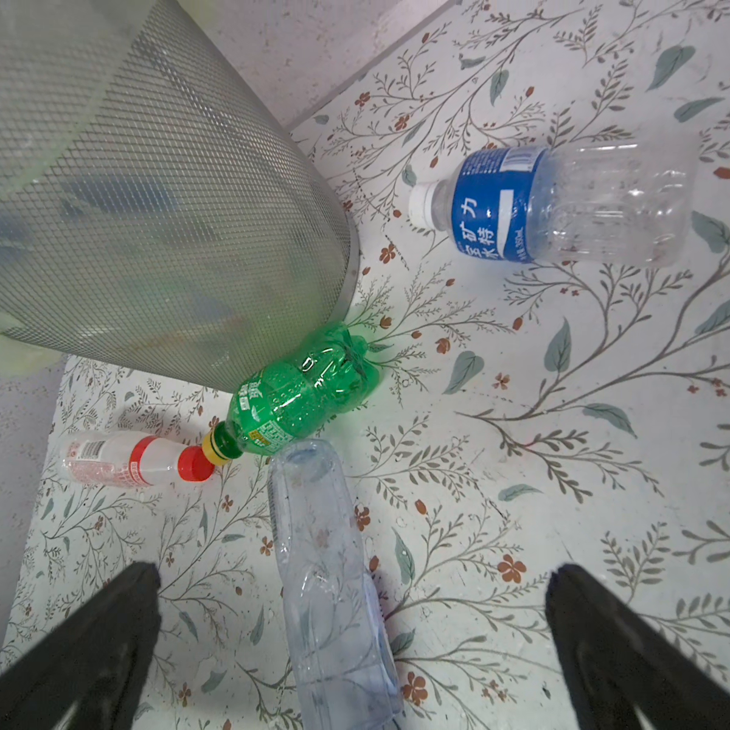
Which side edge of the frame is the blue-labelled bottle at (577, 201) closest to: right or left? right
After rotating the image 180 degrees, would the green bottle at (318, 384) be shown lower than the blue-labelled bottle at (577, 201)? no
